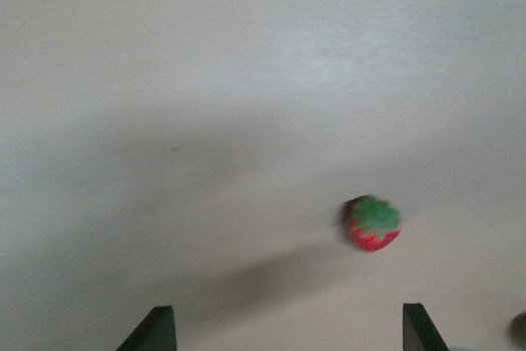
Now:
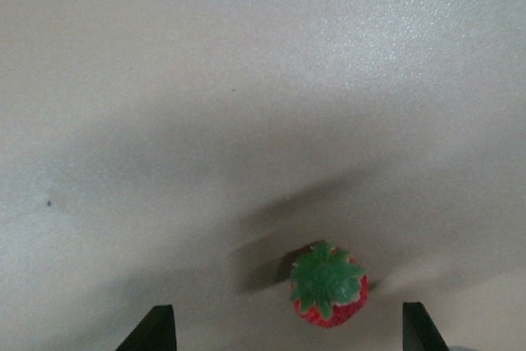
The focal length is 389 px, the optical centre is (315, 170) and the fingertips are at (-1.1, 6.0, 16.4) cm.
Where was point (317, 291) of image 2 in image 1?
[375, 222]
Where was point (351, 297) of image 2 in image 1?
[396, 227]
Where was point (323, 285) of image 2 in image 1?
[379, 218]
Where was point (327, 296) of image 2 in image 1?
[381, 225]
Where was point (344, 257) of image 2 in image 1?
[389, 203]
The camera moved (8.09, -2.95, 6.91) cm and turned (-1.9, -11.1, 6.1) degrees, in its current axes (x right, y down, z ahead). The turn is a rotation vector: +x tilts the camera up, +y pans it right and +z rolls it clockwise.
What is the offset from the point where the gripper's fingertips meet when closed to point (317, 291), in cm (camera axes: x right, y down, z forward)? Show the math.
In image 1: (375, 222)
Lens distortion: small
Corrected for the turn = (375, 222) rotated by (1.9, 11.1, -6.1) degrees = (460, 200)
Shift in x = 460 - 317 = 143 px
Pixels from centre = 460 - 315 = 145 px
Depth = (focal length · move right - pixels from centre · move ahead) / shift = (389 · 8.09 - 145 · 6.91) / 143 = (3147.01 - 1001.95) / 143 = 2145.06 / 143 = 15.0 cm
Right of the camera = (x - centre x) · depth / focal length = (317 - 315) · 15.0 / 389 = 0.1 cm
Down from the camera = (y - centre y) · depth / focal length = (291 - 170) · 15.0 / 389 = 4.7 cm
Offset = (right, down, depth) - fingertips = (0.1, 4.7, 15.0) - (-1.1, 6.0, 16.4) = (1.2, -1.3, -1.4) cm
Would the fingertips close on that exact spot? maybe
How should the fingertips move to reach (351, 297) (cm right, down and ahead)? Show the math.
In image 1: (396, 227)
Lens distortion: small
Corrected for the turn = (396, 227) rotated by (1.9, 11.1, -6.1) degrees = (484, 203)
Shift in x = 484 - 351 = 133 px
Pixels from centre = 484 - 315 = 169 px
Depth = (focal length · move right - pixels from centre · move ahead) / shift = (389 · 8.09 - 169 · 6.91) / 133 = (3147.01 - 1167.79) / 133 = 1979.22 / 133 = 14.9 cm
Right of the camera = (x - centre x) · depth / focal length = (351 - 315) · 14.9 / 389 = 1.4 cm
Down from the camera = (y - centre y) · depth / focal length = (297 - 170) · 14.9 / 389 = 4.9 cm
Offset = (right, down, depth) - fingertips = (1.4, 4.9, 14.9) - (-1.1, 6.0, 16.4) = (2.5, -1.1, -1.5) cm
Would the fingertips close on that exact spot? maybe
